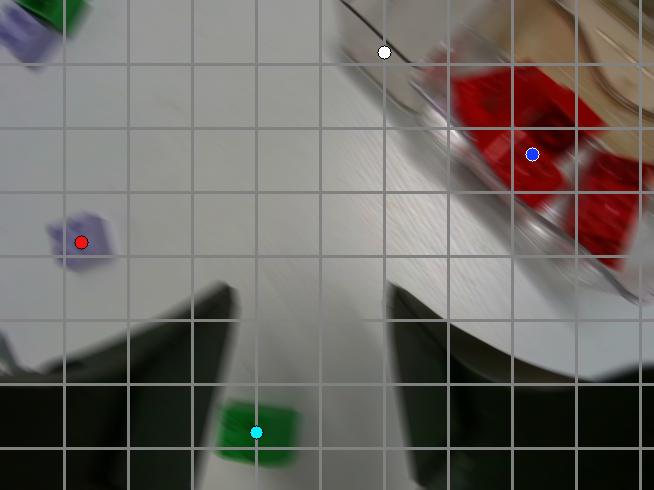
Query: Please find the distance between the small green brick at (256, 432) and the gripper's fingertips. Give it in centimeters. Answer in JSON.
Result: {"value_cm": 14.4}
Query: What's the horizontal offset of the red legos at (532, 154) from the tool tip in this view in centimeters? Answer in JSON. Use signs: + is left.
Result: {"left_cm": -12.5}
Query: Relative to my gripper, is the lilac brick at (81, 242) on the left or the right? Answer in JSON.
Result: {"value": "left"}
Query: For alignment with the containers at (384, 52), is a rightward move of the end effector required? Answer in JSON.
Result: {"value": true}
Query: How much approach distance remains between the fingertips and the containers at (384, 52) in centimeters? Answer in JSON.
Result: {"value_cm": 15.6}
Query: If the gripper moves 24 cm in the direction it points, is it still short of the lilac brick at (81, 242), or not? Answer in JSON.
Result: {"value": false}
